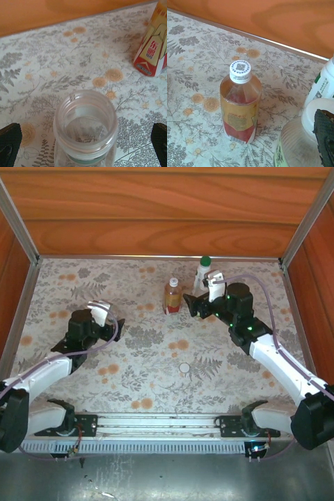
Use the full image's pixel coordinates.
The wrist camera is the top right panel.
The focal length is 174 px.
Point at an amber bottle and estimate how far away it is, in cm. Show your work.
Location: (240, 109)
Edge pixels: (220, 97), (259, 104)
Span in pixels = √((259 − 220)² + (104 − 97)²) = 40 px
Physical span ≈ 5.8 cm
Depth = focal length × physical span ÷ span in pixels = 174 × 5.8 ÷ 40 = 25.2 cm
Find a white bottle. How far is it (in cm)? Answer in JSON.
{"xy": [333, 83], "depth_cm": 24.2}
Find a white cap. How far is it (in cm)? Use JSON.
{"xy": [240, 71], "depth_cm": 22.7}
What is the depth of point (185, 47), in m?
0.561
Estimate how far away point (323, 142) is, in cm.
8.6
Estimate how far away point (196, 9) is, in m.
0.708
